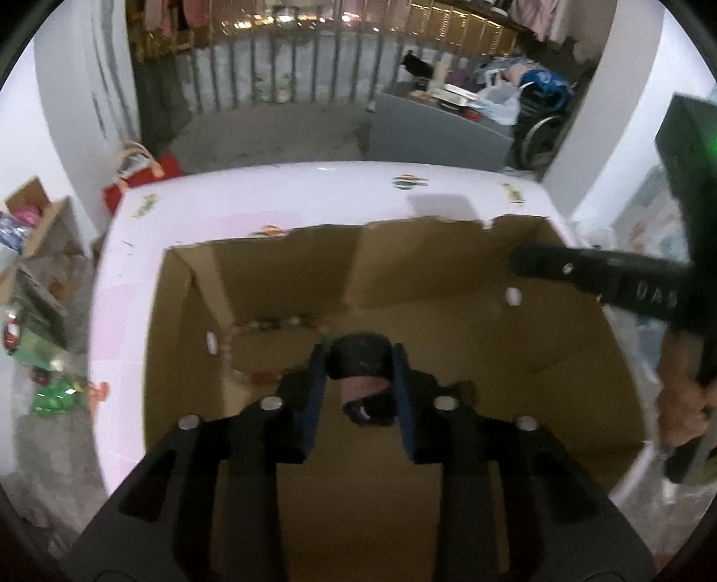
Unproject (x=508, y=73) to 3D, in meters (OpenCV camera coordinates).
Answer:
(0.829, -1.189, 1.024)

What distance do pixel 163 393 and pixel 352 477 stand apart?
14.9 cm

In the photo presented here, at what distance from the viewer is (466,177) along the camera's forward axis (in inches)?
16.40

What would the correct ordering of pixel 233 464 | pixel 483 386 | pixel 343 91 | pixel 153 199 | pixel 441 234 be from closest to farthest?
pixel 233 464, pixel 441 234, pixel 483 386, pixel 153 199, pixel 343 91

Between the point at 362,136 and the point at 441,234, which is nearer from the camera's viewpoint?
the point at 441,234

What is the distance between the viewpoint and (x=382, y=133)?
1008 mm

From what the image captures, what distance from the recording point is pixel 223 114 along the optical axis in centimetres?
159.0

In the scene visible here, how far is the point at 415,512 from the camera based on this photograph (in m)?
0.161

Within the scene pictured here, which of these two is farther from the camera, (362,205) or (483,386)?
(362,205)

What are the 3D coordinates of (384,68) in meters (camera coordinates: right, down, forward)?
(0.179, -1.616, 1.579)

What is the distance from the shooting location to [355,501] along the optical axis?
0.541ft

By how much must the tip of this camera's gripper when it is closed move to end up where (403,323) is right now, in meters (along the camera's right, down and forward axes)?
(0.041, 0.000, 0.126)

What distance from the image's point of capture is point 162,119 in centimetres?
126.7

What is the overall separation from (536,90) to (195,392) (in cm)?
175.5

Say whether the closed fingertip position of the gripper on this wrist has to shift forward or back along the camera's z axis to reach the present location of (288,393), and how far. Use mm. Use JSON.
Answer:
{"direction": "back", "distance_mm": 48}

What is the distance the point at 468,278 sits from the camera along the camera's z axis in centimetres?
25.1

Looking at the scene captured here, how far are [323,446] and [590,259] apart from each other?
213 mm

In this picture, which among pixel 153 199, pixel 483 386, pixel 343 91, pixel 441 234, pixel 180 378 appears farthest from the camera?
pixel 343 91

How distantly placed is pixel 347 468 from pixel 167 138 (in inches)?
80.08

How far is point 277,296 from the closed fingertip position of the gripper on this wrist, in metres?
0.104

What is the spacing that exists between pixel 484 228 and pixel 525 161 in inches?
64.37

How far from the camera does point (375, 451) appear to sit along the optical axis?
0.622ft

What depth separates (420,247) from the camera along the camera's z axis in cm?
19.7

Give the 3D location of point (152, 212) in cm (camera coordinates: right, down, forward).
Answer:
(-30.7, -10.7, 31.0)

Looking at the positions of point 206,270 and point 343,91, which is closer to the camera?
point 206,270

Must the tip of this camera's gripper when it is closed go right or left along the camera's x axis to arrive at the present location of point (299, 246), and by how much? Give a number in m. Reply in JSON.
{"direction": "left", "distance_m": 0.038}

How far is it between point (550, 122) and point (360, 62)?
136.5 cm
